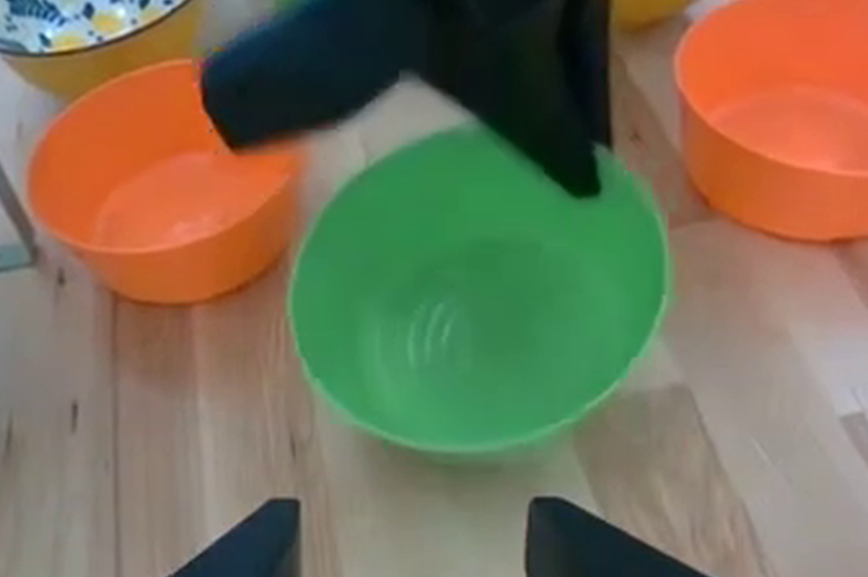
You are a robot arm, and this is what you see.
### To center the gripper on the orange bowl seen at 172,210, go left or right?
Left

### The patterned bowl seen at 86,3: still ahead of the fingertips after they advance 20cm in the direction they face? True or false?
True

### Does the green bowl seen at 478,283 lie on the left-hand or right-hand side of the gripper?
Right

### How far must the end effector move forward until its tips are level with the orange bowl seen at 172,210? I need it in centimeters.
29.5cm

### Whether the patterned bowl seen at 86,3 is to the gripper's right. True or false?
False

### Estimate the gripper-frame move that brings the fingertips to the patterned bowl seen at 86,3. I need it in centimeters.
Left by 15.2cm; up by 10.2cm; forward by 40.8cm

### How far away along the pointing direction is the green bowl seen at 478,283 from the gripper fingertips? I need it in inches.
8.1in

